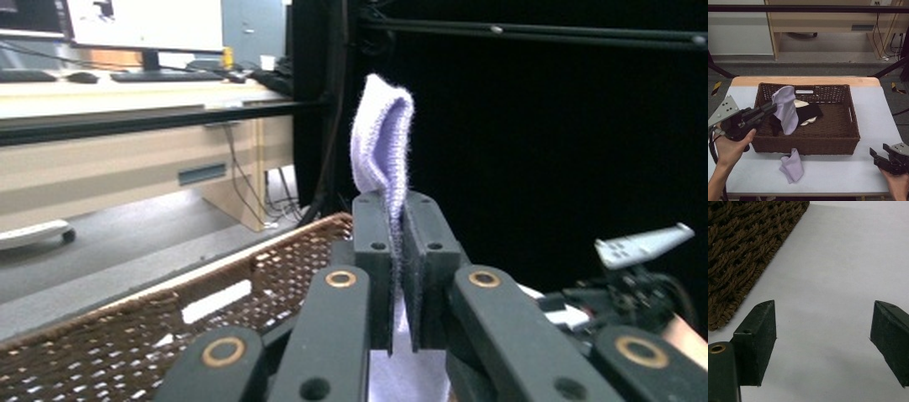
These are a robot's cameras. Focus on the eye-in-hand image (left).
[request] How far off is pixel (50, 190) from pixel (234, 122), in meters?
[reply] about 0.72 meters
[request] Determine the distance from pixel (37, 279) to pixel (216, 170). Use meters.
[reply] about 0.83 meters
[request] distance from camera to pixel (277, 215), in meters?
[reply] about 2.08 meters
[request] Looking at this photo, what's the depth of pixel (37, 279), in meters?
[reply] about 1.48 meters
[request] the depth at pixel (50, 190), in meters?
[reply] about 1.24 meters
